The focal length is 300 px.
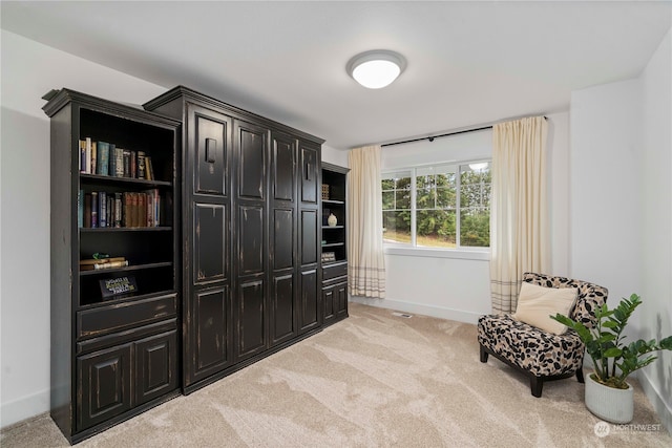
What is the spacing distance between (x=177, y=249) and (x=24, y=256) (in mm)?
914

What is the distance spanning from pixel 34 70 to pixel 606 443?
431 centimetres

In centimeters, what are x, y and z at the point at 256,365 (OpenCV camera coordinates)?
(-72, 130, 279)

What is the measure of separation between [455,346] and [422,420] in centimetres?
137

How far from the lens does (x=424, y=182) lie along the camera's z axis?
177 inches

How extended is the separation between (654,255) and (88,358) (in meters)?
3.90

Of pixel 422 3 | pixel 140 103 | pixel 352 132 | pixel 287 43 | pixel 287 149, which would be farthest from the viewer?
pixel 352 132

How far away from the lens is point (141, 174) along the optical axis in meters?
2.30

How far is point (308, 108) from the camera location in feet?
10.8

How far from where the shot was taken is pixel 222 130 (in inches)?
102

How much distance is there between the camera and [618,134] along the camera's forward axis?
2.67 metres

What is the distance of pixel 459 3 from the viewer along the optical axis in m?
1.69

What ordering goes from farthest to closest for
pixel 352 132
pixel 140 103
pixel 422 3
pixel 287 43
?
pixel 352 132 → pixel 140 103 → pixel 287 43 → pixel 422 3

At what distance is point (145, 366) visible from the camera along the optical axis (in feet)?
6.95

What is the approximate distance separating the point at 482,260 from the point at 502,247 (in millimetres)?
328

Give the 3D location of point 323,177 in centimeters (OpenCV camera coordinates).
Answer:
(-18, -71, 467)

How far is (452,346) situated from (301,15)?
127 inches

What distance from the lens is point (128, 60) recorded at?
2266mm

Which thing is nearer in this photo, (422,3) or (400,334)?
(422,3)

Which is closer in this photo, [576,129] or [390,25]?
[390,25]

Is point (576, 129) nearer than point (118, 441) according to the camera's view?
No

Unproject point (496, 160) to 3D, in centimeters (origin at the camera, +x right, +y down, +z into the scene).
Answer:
(195, -78, 371)

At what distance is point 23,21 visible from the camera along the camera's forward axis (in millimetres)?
1838
